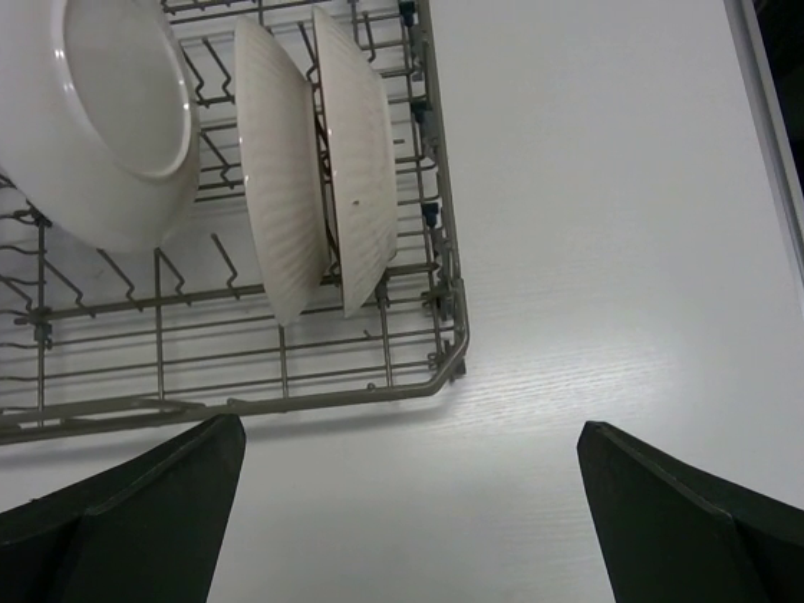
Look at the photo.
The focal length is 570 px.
length of the plate @ x=280, y=164 - 7 inches.
farther from camera (the rack @ x=76, y=338 vs the plate @ x=280, y=164) - The rack.
direct distance the plate @ x=280, y=164–the rack @ x=76, y=338 - 13 inches.
